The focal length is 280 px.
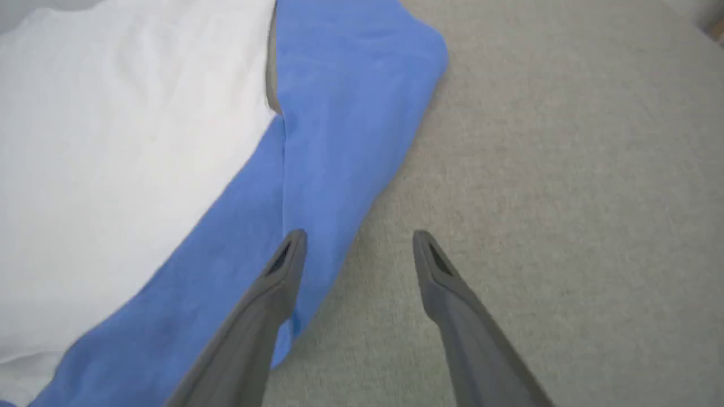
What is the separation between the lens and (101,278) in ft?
0.48

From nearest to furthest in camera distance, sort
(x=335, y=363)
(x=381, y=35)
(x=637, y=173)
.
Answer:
(x=335, y=363)
(x=637, y=173)
(x=381, y=35)

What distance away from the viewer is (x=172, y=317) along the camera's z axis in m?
0.13

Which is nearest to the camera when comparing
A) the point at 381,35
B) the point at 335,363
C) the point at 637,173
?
the point at 335,363

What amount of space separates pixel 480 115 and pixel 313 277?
6.47 inches

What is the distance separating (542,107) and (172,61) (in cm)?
30.3

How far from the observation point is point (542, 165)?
18.0cm

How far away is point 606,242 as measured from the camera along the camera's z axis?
0.510ft

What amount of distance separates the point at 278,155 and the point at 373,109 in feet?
0.23

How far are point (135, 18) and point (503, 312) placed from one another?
0.44m

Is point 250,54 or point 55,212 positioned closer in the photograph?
point 55,212

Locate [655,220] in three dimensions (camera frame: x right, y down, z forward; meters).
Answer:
(0.175, -0.003, 0.160)

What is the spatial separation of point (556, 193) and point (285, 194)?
16.4 centimetres

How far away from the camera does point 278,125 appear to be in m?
0.18

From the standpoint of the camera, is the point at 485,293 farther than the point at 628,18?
No

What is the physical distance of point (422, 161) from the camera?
0.601 feet

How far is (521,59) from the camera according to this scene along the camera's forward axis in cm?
23.4

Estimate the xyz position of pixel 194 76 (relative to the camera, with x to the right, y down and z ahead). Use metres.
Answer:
(-0.135, -0.119, 0.219)

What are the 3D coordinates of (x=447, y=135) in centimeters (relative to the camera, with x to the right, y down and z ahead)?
(5.8, -6.2, 19.3)

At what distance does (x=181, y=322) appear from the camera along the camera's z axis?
13.4cm

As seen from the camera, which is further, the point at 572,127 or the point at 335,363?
the point at 572,127

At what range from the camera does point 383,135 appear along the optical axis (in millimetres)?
175

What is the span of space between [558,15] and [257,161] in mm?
331
